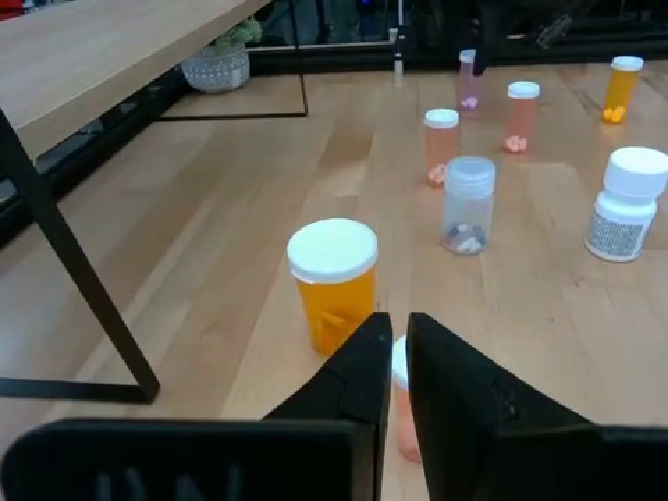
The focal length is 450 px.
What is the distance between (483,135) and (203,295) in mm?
328

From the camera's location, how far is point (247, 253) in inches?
13.64

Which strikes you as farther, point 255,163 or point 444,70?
point 444,70

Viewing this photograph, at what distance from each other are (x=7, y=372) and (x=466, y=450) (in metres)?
0.305

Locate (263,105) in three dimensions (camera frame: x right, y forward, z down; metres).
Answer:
(-0.093, 0.611, -0.195)

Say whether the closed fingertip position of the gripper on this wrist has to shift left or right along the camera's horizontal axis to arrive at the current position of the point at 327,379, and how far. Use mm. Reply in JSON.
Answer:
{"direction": "left", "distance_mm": 17}

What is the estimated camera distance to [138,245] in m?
0.373

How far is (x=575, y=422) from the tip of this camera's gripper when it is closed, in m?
0.056

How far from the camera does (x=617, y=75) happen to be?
440 millimetres

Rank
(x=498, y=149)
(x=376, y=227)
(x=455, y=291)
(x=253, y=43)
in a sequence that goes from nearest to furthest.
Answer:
(x=455, y=291) → (x=376, y=227) → (x=498, y=149) → (x=253, y=43)

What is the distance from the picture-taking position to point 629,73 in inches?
17.00

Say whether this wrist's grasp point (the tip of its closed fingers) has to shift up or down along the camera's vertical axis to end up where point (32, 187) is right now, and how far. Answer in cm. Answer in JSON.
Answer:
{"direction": "up", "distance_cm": 4.4}

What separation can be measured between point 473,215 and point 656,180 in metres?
0.108

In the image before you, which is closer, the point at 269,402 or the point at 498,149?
the point at 269,402

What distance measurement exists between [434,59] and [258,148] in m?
0.319

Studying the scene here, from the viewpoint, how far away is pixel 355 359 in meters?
0.076

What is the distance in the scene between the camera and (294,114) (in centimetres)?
56.9

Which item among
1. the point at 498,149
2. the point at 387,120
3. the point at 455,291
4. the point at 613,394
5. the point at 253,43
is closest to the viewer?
the point at 613,394

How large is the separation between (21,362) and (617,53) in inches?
29.81

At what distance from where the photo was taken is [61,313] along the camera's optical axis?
0.315 metres

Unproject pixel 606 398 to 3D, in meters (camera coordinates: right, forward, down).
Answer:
(0.137, 0.217, 0.075)

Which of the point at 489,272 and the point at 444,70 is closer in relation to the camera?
the point at 489,272

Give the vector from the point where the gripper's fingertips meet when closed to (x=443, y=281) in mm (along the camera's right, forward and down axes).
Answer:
(57, 189, 1)

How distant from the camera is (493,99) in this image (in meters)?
0.542

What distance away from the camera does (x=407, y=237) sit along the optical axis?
34.2cm

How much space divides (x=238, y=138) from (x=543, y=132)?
33.5 centimetres

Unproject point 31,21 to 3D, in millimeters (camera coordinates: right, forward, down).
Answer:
(-232, 358, -176)
